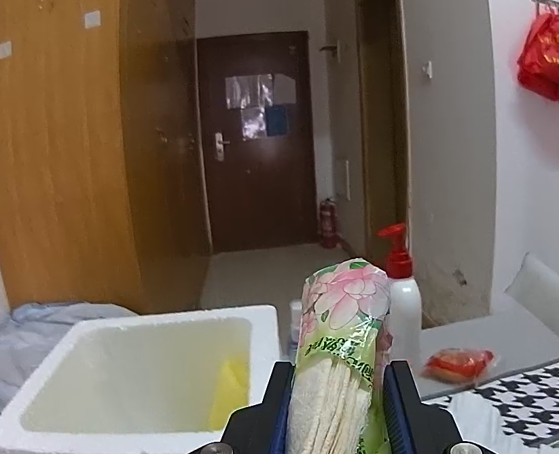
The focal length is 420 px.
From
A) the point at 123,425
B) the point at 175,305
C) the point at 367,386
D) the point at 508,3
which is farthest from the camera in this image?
the point at 175,305

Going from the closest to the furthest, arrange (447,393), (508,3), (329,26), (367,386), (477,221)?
(367,386) < (447,393) < (508,3) < (477,221) < (329,26)

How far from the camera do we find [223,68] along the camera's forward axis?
3663 millimetres

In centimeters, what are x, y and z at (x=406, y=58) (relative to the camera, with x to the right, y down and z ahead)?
(63.3, -89.6, 199.2)

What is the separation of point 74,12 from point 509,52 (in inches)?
60.06

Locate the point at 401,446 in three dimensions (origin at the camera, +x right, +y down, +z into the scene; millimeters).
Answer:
(25, 47, 78)

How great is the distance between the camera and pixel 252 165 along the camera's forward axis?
385.5 cm

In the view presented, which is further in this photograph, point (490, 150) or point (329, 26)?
point (329, 26)

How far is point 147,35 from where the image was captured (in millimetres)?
1654

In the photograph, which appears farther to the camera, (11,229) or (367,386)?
(11,229)

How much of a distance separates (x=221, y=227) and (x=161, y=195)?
202.9 cm

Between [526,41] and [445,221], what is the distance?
2.891ft

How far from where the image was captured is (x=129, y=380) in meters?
0.328

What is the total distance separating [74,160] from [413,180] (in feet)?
5.265

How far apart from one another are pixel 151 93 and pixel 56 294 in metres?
0.954

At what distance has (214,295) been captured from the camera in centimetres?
290.5

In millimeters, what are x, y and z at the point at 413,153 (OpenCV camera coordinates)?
(680, -386, 2062)

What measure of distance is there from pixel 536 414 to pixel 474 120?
1.327 m

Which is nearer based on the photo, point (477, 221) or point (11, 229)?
point (11, 229)

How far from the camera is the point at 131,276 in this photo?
1.393 metres

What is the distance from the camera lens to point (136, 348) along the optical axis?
12.76 inches

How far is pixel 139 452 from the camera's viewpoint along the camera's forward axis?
6.65 inches

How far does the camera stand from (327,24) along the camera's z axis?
3.540 m
